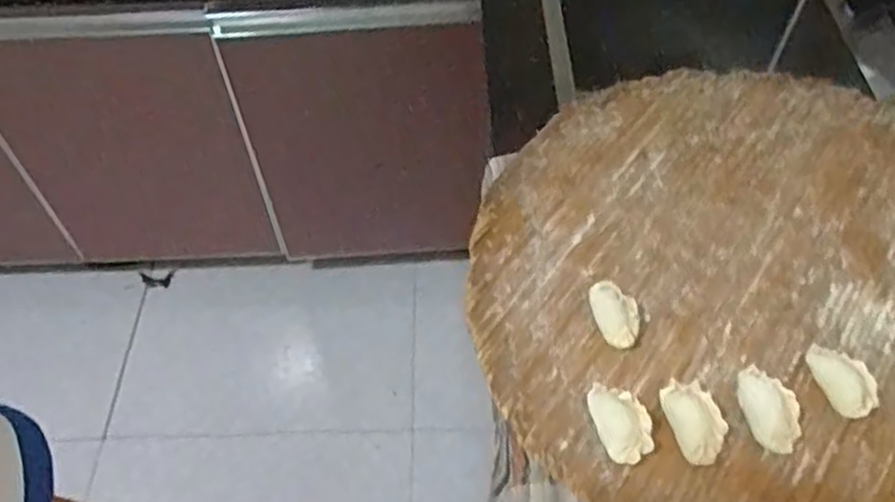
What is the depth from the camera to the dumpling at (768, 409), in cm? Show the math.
Edges: (752, 364), (791, 453)
Real size across the line of sight ≈ 6.5 cm
Apparent size = √((791 − 752)² + (453 − 364)²) = 97 px
Focal length ≈ 760 px
Depth = focal length × real size ÷ apparent size = 760 × 6.5 ÷ 97 = 50.9 cm
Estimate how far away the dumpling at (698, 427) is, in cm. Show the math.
Edges: (672, 378), (711, 465)
Real size across the line of sight ≈ 6.3 cm
Apparent size = √((711 − 672)² + (465 − 378)²) = 95 px
Depth = focal length × real size ÷ apparent size = 760 × 6.3 ÷ 95 = 50.4 cm
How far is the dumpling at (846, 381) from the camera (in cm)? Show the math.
Edges: (816, 344), (864, 417)
Real size across the line of sight ≈ 6.0 cm
Apparent size = √((864 − 816)² + (417 − 344)²) = 87 px
Depth = focal length × real size ÷ apparent size = 760 × 6.0 ÷ 87 = 52.4 cm
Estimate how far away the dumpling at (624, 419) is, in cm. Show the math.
Edges: (594, 382), (635, 464)
Real size across the line of sight ≈ 6.1 cm
Apparent size = √((635 − 594)² + (464 − 382)²) = 92 px
Depth = focal length × real size ÷ apparent size = 760 × 6.1 ÷ 92 = 50.4 cm
